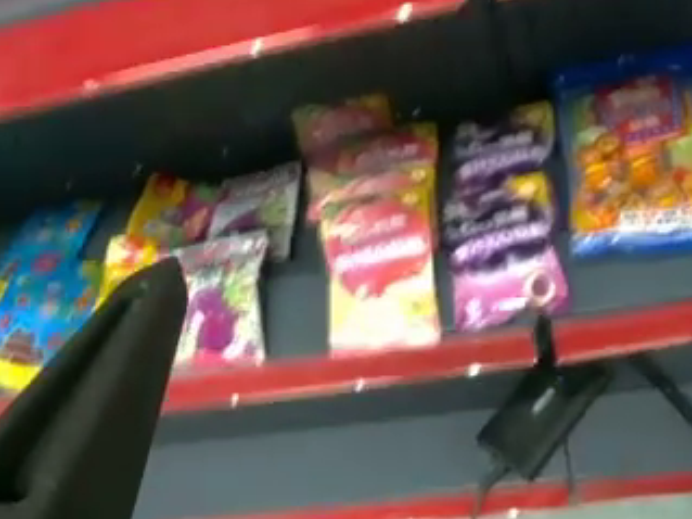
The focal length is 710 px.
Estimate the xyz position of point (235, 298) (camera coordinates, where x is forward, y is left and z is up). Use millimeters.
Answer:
(765, 116, -45)

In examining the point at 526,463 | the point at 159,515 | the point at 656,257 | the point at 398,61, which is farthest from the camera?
the point at 159,515

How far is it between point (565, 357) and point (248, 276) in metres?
0.34

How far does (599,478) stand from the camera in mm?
924

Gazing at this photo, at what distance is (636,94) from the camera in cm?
69.6

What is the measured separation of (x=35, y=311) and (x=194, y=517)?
42.1 cm

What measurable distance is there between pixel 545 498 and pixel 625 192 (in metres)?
0.49

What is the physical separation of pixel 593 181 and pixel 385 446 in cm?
52.0

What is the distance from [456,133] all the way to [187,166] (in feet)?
1.13

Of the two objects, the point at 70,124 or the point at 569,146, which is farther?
the point at 70,124

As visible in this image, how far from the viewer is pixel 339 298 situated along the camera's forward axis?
722 mm

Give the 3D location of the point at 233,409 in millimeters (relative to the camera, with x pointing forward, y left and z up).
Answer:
(1118, 175, -240)

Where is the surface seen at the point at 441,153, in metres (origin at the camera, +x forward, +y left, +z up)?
(0.784, -0.107, 0.114)

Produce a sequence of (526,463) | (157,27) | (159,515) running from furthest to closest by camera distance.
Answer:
1. (159,515)
2. (526,463)
3. (157,27)

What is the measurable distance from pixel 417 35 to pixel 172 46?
423mm

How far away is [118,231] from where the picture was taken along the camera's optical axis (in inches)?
35.10

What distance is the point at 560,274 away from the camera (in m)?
0.65

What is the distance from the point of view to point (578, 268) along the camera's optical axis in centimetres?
64.9

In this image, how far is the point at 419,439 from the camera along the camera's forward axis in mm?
993

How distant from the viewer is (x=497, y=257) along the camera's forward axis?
0.67 meters

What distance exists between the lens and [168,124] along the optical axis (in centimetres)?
86.9

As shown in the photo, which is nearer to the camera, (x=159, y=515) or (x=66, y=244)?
(x=66, y=244)

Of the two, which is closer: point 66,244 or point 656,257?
point 656,257
